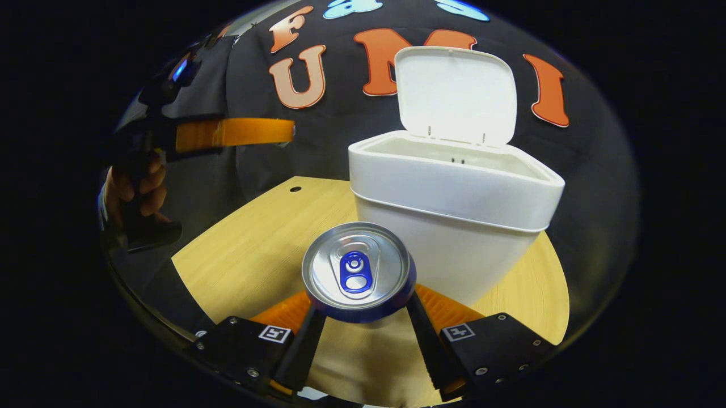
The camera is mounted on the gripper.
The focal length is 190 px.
<question>How distant is the bin at pixel column 454, row 209 from the table at pixel column 256, row 238? Round it.</question>
<answer>50 centimeters</answer>
<question>Quick one: depth of the table at pixel column 256, row 238? Round it.</question>
<answer>44 centimeters</answer>
<question>what depth is the pop can at pixel column 357, row 275 at
Round it.</question>
<answer>9 centimeters</answer>
<question>What is the depth value of pixel column 316, row 254? Round it.</question>
<answer>10 centimeters</answer>
<question>What's the depth to the bin at pixel column 454, row 209? Round it.</question>
<answer>12 centimeters</answer>
<question>Camera-wise, pixel column 243, row 188 or pixel column 323, row 283, which is closer?</question>
<answer>pixel column 323, row 283</answer>
<question>Can you tell how far pixel column 442, row 140 is from the camera? Round it.</question>
<answer>24 centimeters</answer>
<question>How far from the camera would you say pixel column 315, row 324 is? Round it.</question>
<answer>9 centimeters</answer>
